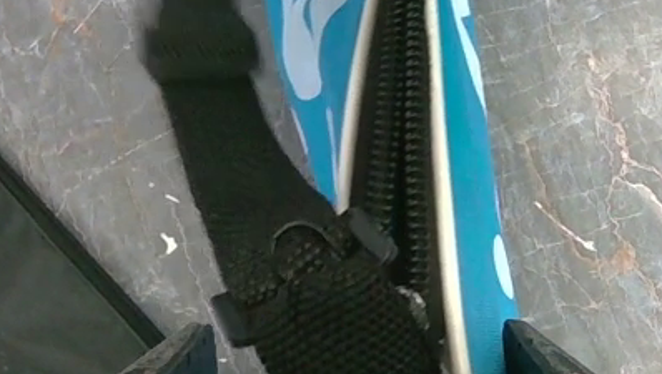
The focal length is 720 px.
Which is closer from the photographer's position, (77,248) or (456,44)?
(456,44)

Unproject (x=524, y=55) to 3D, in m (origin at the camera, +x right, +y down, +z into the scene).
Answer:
(0.087, -0.058, 0.324)

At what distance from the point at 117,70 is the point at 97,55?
0.014 metres

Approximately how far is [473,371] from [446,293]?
13 mm

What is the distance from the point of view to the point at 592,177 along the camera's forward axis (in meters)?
0.312

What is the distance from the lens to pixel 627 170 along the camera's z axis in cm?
30.9

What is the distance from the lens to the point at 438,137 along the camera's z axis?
116 millimetres

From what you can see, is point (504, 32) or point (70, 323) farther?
point (70, 323)

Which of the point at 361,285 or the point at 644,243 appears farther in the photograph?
the point at 644,243

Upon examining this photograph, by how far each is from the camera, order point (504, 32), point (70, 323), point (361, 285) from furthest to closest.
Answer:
1. point (70, 323)
2. point (504, 32)
3. point (361, 285)

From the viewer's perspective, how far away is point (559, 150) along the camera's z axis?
1.039 feet

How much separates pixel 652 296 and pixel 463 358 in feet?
0.744

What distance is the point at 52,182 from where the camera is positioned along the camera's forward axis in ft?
1.250

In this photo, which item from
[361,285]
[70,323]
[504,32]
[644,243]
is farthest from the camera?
[70,323]

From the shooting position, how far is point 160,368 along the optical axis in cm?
11.6

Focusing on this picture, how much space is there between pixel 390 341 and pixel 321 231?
2.0cm

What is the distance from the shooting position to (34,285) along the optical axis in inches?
14.03

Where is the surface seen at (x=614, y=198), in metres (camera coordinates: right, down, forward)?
(0.124, 0.005, 0.309)

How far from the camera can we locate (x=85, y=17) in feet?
1.257

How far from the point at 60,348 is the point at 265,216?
0.885 feet

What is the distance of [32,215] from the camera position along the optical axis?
1.210 ft

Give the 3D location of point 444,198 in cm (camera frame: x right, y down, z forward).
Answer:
(1.8, 0.2, 11.3)

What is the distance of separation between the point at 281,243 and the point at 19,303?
285 millimetres
